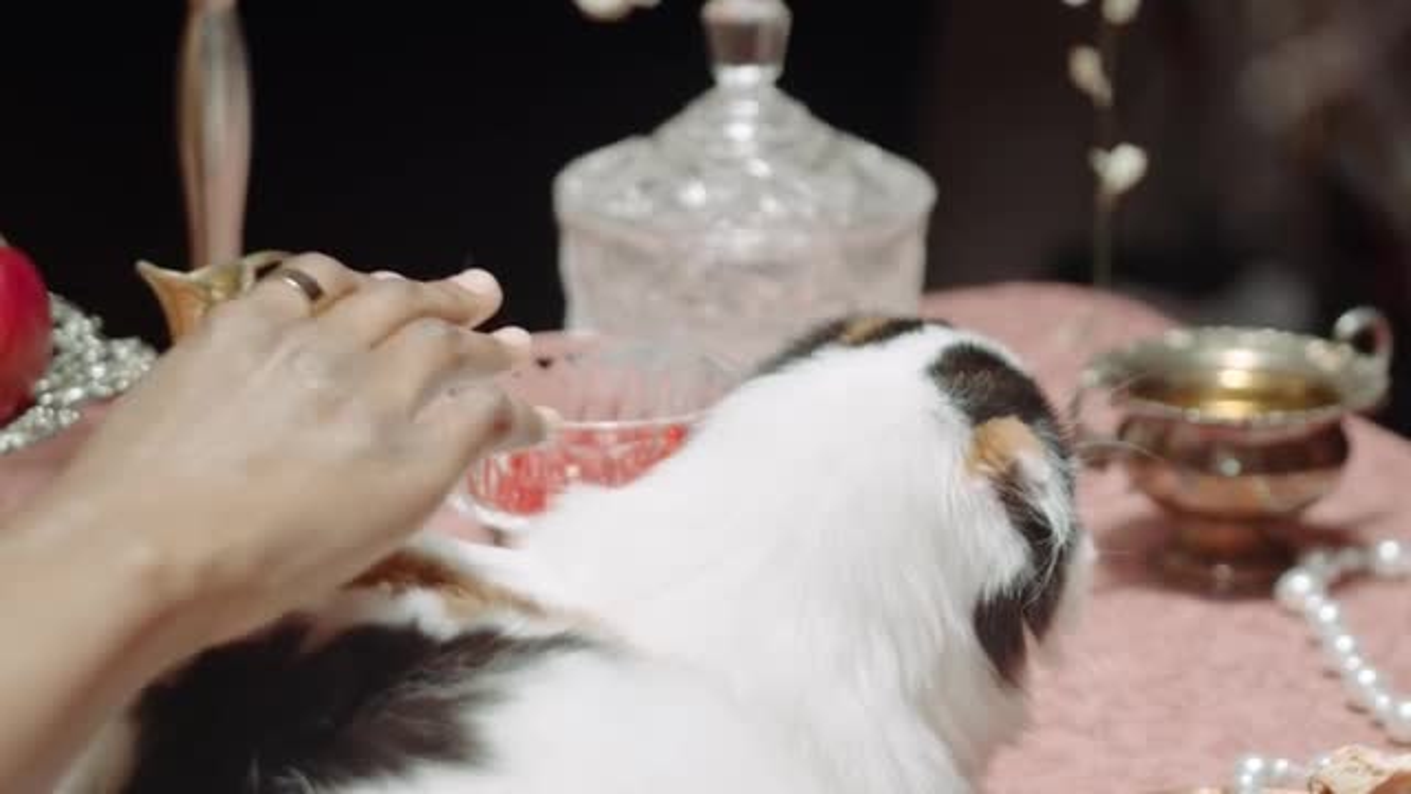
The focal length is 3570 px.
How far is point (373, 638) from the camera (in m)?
0.982
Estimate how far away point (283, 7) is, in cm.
182.5
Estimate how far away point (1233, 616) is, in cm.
144.7
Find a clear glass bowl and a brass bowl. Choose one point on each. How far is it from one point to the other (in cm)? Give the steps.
Clear glass bowl: at (596, 422), depth: about 137.0 cm
Brass bowl: at (1237, 433), depth: about 143.4 cm
Difference across the image: about 25.6 cm
Depth difference = 143.4 - 137.0 = 6.4 cm
Total distance = sqrt(difference across the image^2 + depth difference^2) = sqrt(25.6^2 + 6.4^2) = 26.4 cm
